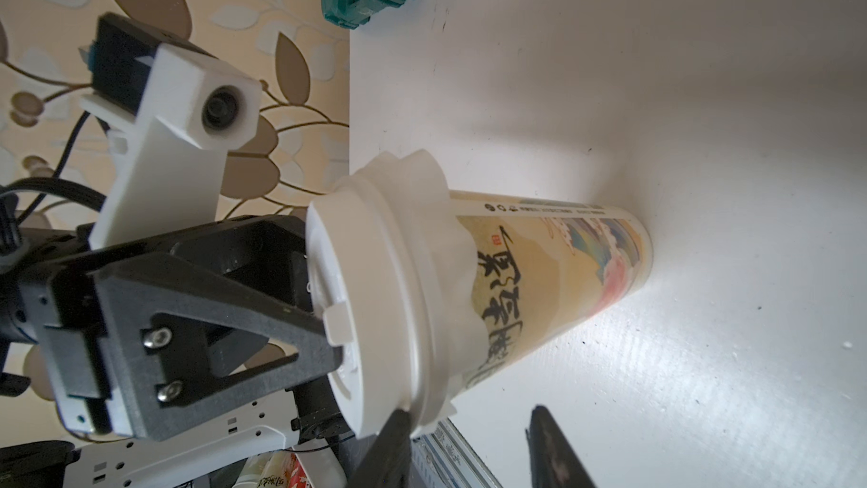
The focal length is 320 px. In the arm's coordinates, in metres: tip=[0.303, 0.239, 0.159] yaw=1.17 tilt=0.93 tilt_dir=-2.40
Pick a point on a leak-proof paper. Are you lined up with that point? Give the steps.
Leak-proof paper: at (446, 222)
Spot straight below the gripper: (664, 316)
Gap right in the picture ≈ -0.008 m
Gap up in the picture ≈ 0.057 m
Picture right, in the arm's axes = (cos(yaw), sin(yaw)) = (cos(1.17), sin(1.17)) = (0.390, 0.921)
Picture up, in the arm's axes = (-sin(yaw), cos(yaw)) = (-0.921, 0.390)
Move = gap right × picture right + gap up × picture up = -0.008 × (0.390, 0.921) + 0.057 × (-0.921, 0.390) = (-0.056, 0.015) m
New position = tip + move = (0.303, 0.239) + (-0.056, 0.015) = (0.247, 0.254) m
Distance to move = √((-0.056)² + 0.015²) = 0.058 m
Lined up (within 0.02 m)? 0.058 ≥ 0.02, so no
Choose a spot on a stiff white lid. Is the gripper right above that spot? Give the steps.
Stiff white lid: at (377, 287)
Spot straight below the gripper: (664, 316)
Gap right in the picture ≈ -0.009 m
Gap up in the picture ≈ 0.042 m
Picture right, in the arm's axes = (cos(yaw), sin(yaw)) = (cos(1.17), sin(1.17)) = (0.390, 0.921)
Picture up, in the arm's axes = (-sin(yaw), cos(yaw)) = (-0.921, 0.390)
Move = gap right × picture right + gap up × picture up = -0.009 × (0.390, 0.921) + 0.042 × (-0.921, 0.390) = (-0.042, 0.008) m
New position = tip + move = (0.303, 0.239) + (-0.042, 0.008) = (0.261, 0.247) m
Distance to move = √((-0.042)² + 0.008²) = 0.043 m
Lined up (within 0.02 m)? 0.043 ≥ 0.02, so no
